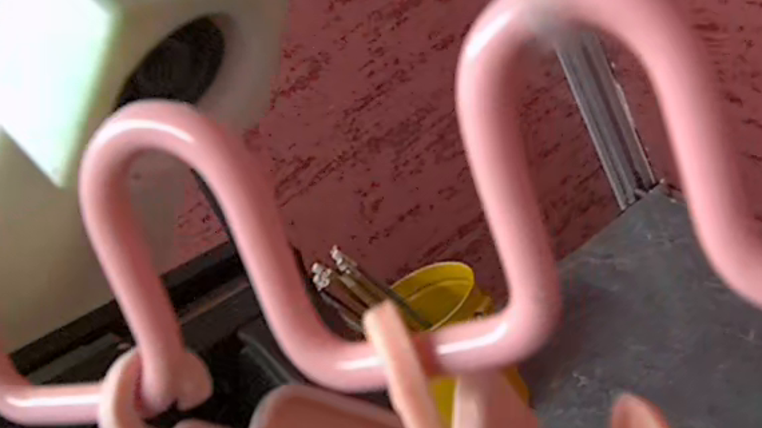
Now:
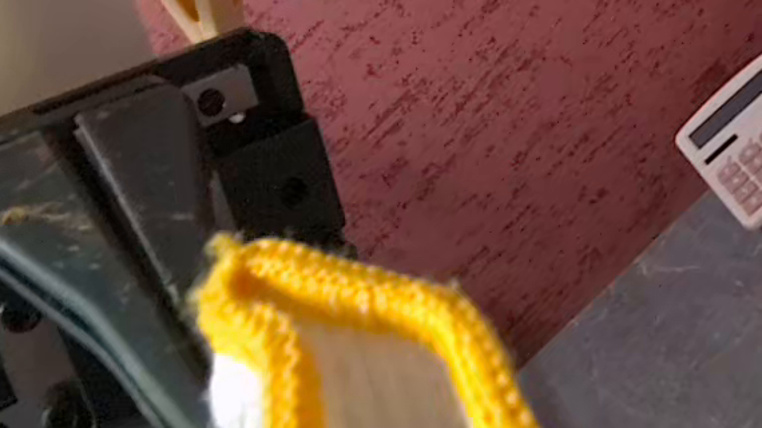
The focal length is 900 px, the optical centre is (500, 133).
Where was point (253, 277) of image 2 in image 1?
moved
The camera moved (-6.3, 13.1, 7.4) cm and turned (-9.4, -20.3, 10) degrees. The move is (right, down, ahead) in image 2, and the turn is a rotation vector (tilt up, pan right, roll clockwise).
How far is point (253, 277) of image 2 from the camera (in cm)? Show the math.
Match in image 1: it moved, so can't triangulate
Estimated depth ≈ 10.3 cm
